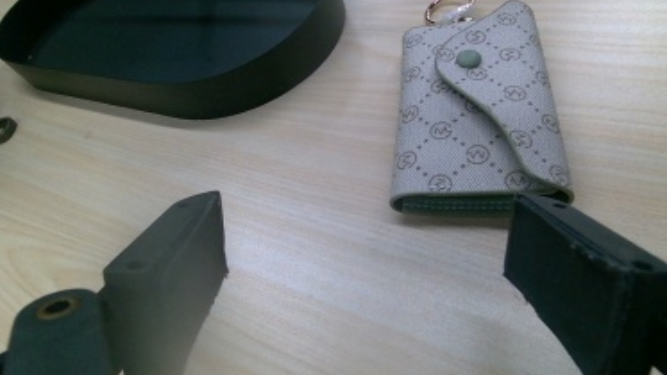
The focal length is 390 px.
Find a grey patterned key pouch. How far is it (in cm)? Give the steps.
Location: (480, 138)
Edge pixels: (397, 132), (552, 98)
Size in the image = sqrt((552 - 397)^2 + (132 - 98)^2) = 159 px
Actual size: about 6.2 cm
Depth = focal length * actual size / size in the image = 390 * 6.2 / 159 = 15.2 cm
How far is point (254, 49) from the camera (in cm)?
25.4
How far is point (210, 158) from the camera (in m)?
0.213
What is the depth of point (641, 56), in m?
0.180
